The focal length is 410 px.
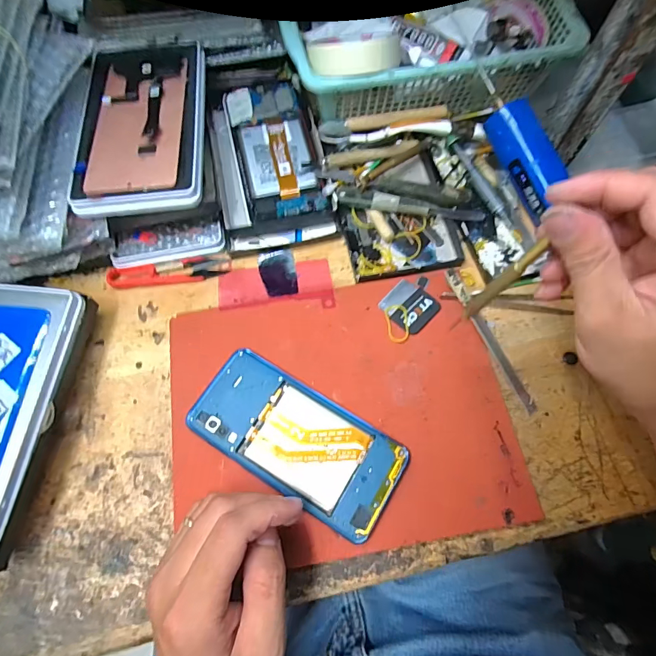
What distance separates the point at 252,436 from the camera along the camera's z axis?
0.991 ft

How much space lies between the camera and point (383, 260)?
366 millimetres

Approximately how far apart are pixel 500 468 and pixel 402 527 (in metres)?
0.08

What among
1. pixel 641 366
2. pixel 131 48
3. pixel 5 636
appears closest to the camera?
pixel 641 366

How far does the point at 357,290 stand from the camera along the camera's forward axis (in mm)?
352

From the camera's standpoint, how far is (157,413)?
0.32m

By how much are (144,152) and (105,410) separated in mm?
207

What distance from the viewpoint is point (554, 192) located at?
7.96 inches

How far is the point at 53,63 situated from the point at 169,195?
0.438 feet

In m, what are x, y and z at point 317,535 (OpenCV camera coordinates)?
(-0.007, 0.143, 0.282)

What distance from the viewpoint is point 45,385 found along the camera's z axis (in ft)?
0.94

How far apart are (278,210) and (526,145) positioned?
0.21 m

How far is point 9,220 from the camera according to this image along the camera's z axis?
28.1cm

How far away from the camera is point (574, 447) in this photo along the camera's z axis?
1.004ft

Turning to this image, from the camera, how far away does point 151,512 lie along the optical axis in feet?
0.96

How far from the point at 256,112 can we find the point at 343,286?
0.19m

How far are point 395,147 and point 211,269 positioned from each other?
0.21m

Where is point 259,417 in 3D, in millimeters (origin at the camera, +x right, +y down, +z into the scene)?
(-52, 67, 307)

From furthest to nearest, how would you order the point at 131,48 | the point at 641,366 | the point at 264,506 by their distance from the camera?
the point at 131,48 → the point at 264,506 → the point at 641,366

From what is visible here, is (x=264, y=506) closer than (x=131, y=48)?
Yes

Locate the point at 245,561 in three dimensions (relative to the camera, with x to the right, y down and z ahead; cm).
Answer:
(-4.6, 13.2, 22.9)

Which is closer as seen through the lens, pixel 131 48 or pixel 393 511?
pixel 393 511
